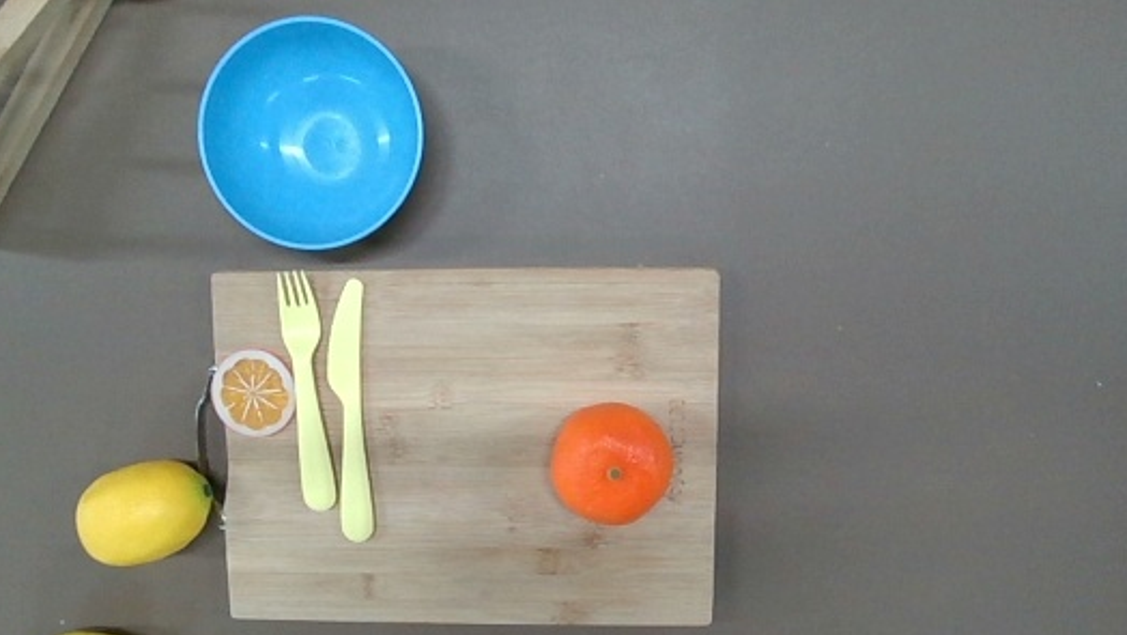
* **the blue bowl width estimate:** 5.2 inches
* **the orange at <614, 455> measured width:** 2.8 inches
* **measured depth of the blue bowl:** 20.6 inches
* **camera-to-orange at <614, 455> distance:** 19.2 inches
